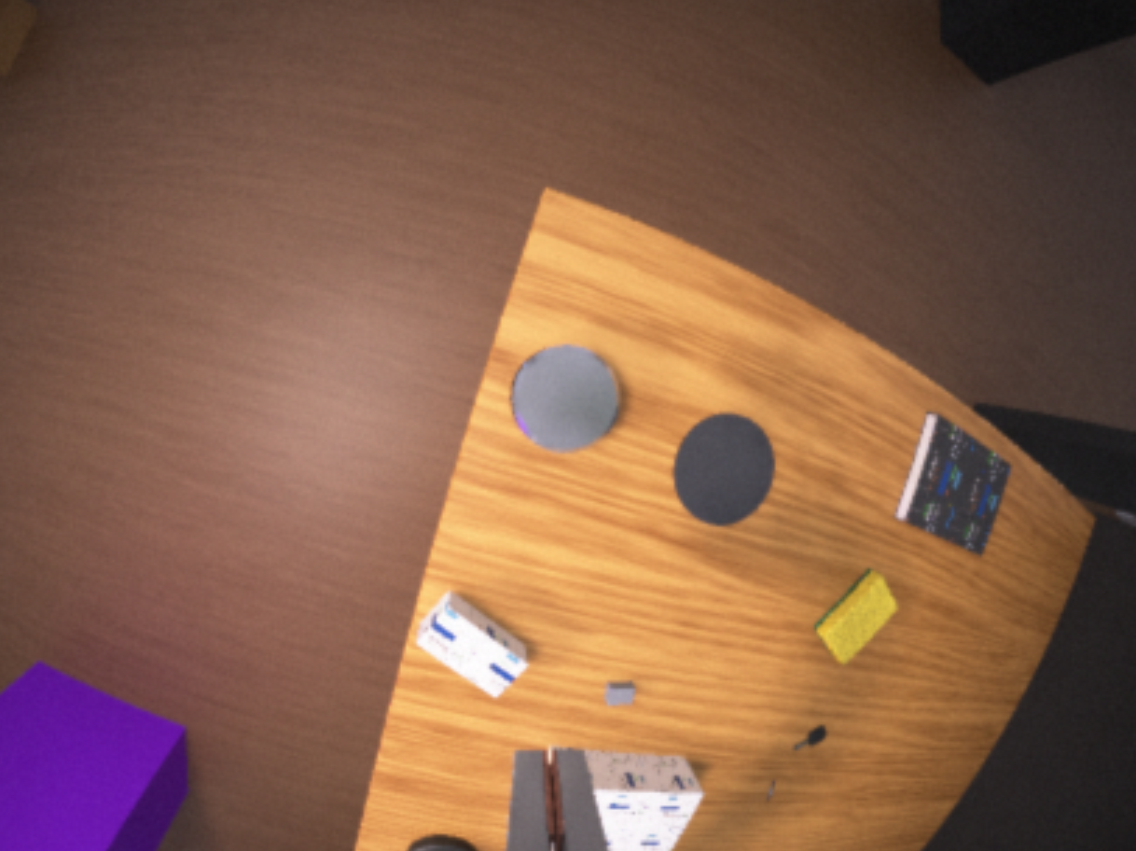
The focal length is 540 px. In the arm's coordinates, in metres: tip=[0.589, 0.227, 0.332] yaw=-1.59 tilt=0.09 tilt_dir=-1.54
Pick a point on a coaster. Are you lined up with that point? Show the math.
Coaster: at (723, 468)
Where the gripper would land: (491, 493)
Error right in the picture ≈ 0.209 m
Error up in the picture ≈ 0.021 m
Picture right, in the arm's axes = (cos(yaw), sin(yaw)) = (cos(-1.59), sin(-1.59)) = (-0.019, -1.000)
Picture up, in the arm's axes = (-sin(yaw), cos(yaw)) = (1.000, -0.019)
Move = error right · picture right + error up · picture up = 0.209 · (-0.019, -1.000) + 0.021 · (1.000, -0.019) = (0.017, -0.209) m
Goal = tip + move = (0.589, 0.227) + (0.017, -0.209) = (0.606, 0.018) m
Length of the move = √(0.017² + (-0.209)²) = 0.210 m
Lined up (within 0.02 m)? 0.210 ≥ 0.02, so no
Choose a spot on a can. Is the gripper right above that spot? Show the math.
Can: at (566, 398)
Where the gripper would land: (491, 493)
Error right in the picture ≈ 0.056 m
Error up in the picture ≈ 0.081 m
Picture right, in the arm's axes = (cos(yaw), sin(yaw)) = (cos(-1.59), sin(-1.59)) = (-0.019, -1.000)
Picture up, in the arm's axes = (-sin(yaw), cos(yaw)) = (1.000, -0.019)
Move = error right · picture right + error up · picture up = 0.056 · (-0.019, -1.000) + 0.081 · (1.000, -0.019) = (0.080, -0.058) m
Goal = tip + move = (0.589, 0.227) + (0.080, -0.058) = (0.669, 0.169) m
Length of the move = √(0.080² + (-0.058)²) = 0.099 m
Lined up (within 0.02 m)? 0.099 ≥ 0.02, so no
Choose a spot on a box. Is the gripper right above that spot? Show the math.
Box: at (471, 645)
Where the gripper would land: (491, 493)
Error right in the picture ≈ -0.020 m
Error up in the picture ≈ -0.122 m
Picture right, in the arm's axes = (cos(yaw), sin(yaw)) = (cos(-1.59), sin(-1.59)) = (-0.019, -1.000)
Picture up, in the arm's axes = (-sin(yaw), cos(yaw)) = (1.000, -0.019)
Move = error right · picture right + error up · picture up = -0.020 · (-0.019, -1.000) + (-0.122) · (1.000, -0.019) = (-0.122, 0.022) m
Goal = tip + move = (0.589, 0.227) + (-0.122, 0.022) = (0.467, 0.249) m
Length of the move = √((-0.122)² + 0.022²) = 0.124 m
Lined up (within 0.02 m)? 0.124 ≥ 0.02, so no
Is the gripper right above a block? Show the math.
Block: at (619, 692)
Where the gripper would land: (491, 493)
Error right in the picture ≈ 0.123 m
Error up in the picture ≈ -0.197 m
Picture right, in the arm's axes = (cos(yaw), sin(yaw)) = (cos(-1.59), sin(-1.59)) = (-0.019, -1.000)
Picture up, in the arm's axes = (-sin(yaw), cos(yaw)) = (1.000, -0.019)
Move = error right · picture right + error up · picture up = 0.123 · (-0.019, -1.000) + (-0.197) · (1.000, -0.019) = (-0.199, -0.119) m
Goal = tip + move = (0.589, 0.227) + (-0.199, -0.119) = (0.390, 0.108) m
Length of the move = √((-0.199)² + (-0.119)²) = 0.232 m
Lined up (within 0.02 m)? 0.232 ≥ 0.02, so no
